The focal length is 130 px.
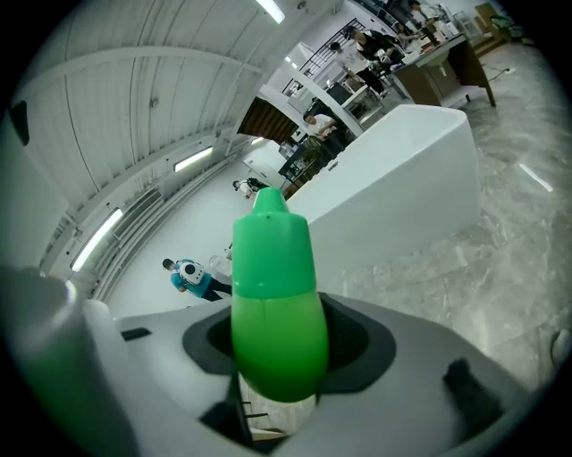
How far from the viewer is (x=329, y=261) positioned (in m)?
0.95

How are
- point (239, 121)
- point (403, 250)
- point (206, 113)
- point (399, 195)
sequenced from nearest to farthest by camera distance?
point (399, 195), point (403, 250), point (206, 113), point (239, 121)

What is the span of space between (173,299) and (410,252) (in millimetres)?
3900

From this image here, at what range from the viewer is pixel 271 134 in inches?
181.47

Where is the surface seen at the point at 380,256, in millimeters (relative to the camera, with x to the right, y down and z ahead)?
(587, 176, 767)

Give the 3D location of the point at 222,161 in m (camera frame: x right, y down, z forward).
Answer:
(-2.347, -2.392, 4.145)

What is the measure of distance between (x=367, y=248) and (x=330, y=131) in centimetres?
269.7

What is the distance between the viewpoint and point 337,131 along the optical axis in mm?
2340

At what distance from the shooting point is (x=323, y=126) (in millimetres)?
2323

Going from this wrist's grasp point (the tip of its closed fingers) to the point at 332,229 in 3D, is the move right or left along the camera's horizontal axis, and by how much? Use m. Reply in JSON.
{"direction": "right", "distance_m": 0.242}

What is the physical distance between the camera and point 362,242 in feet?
2.38

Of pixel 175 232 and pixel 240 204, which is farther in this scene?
pixel 240 204

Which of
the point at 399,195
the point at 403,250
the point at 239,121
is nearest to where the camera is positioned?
the point at 399,195

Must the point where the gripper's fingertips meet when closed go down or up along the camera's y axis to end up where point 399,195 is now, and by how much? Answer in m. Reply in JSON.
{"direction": "up", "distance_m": 0.199}

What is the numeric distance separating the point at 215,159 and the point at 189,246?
9.988 ft

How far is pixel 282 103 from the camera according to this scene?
3.22 meters

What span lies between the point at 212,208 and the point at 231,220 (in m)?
0.68

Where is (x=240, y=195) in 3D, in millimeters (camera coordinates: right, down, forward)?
(-1694, -1173, 4503)

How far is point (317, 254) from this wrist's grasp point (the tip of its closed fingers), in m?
0.86

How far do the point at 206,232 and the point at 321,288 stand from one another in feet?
11.05

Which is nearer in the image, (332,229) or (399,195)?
(399,195)

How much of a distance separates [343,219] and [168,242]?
3791mm

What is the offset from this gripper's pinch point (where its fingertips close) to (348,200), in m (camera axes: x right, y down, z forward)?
(0.271, -0.183, 0.464)

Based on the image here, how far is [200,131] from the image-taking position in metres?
2.44

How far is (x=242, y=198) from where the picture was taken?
451.0 centimetres

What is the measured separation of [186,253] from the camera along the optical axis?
9.249 ft
